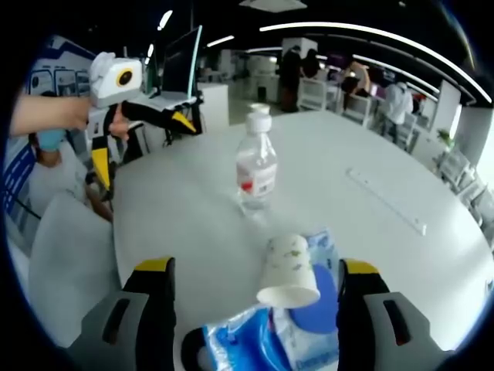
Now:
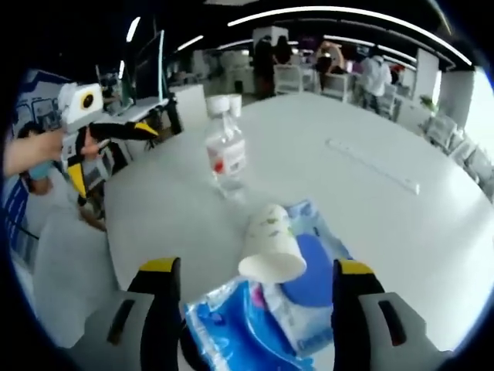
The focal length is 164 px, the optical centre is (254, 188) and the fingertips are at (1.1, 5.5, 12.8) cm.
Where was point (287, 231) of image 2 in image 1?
[308, 265]
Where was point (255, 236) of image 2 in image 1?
[278, 267]
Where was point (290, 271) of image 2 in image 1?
[304, 301]
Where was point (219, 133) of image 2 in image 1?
[252, 150]
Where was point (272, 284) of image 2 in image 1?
[282, 308]
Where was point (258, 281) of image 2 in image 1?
[271, 306]
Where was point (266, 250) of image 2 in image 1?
[290, 283]
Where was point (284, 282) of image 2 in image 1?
[293, 308]
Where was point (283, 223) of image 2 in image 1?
[305, 256]
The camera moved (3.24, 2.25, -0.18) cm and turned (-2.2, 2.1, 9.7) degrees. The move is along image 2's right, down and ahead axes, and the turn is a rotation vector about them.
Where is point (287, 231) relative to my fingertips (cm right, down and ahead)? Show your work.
Match in image 1: (308, 265)
Lens distortion: too large to triangulate
Depth ≈ 17.0 cm
Right of the camera ≈ 3.6 cm
Down from the camera ≈ 4.6 cm
Offset = (right, down, depth) − fingertips = (3.6, 4.6, 17.0) − (1.1, 5.5, 12.8) = (2.5, -0.9, 4.2) cm
Would closing now pinch that exact spot? no
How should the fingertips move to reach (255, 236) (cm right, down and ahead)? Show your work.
Match in image 1: (278, 267)
Lens distortion: too large to triangulate
Depth ≈ 16.6 cm
Right of the camera ≈ 0.2 cm
Down from the camera ≈ 5.0 cm
Offset = (right, down, depth) − fingertips = (0.2, 5.0, 16.6) − (1.1, 5.5, 12.8) = (-0.9, -0.5, 3.8) cm
Would closing now pinch that exact spot? no
